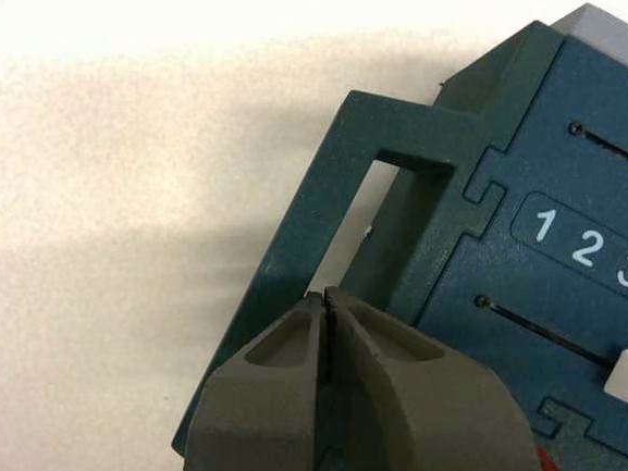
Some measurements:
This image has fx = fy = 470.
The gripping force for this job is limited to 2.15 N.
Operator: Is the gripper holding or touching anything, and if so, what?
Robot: The gripper's fingers appear closed with nothing visibly held between their tips, although it is not clear whether they are touching the dark green handle beneath them.
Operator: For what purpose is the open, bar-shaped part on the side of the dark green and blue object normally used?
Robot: Carrying or lifting the object.
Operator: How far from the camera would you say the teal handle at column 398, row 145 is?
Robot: 13 centimetres
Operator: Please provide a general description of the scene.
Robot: A dark green and blue plastic object with a handle along one side rests on a pale, speckled surface. Its blue face bears white printed numerals and narrow slots. The grey fingers of a gripper extend into view from the bottom of the photo.
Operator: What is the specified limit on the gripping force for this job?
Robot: The gripping force is limited to 2.15 N.
